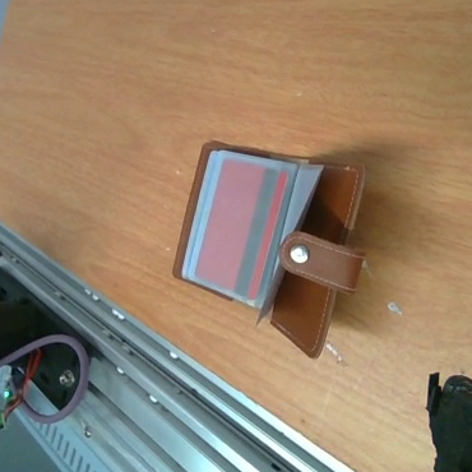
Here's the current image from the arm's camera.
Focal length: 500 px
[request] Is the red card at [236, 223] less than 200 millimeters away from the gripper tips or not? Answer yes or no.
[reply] no
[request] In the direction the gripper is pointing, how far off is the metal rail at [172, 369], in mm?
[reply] 230 millimeters
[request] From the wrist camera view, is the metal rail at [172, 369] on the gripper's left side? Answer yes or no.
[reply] yes
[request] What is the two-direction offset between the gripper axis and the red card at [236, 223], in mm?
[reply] right: 26 millimeters / down: 75 millimeters
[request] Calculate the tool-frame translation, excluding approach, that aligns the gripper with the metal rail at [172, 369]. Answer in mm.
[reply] left: 19 millimeters / down: 198 millimeters
